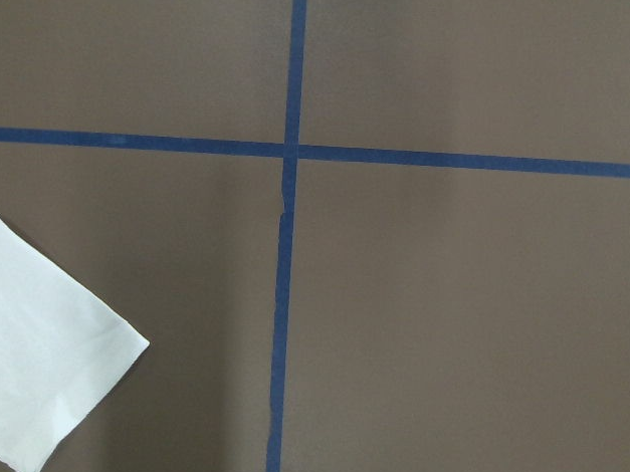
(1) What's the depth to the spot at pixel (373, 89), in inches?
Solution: 13.0 in
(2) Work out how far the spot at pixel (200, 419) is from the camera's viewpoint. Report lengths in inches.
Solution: 12.8 in
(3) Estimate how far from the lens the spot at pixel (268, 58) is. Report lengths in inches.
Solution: 12.9 in
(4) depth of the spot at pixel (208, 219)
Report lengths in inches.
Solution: 12.8 in
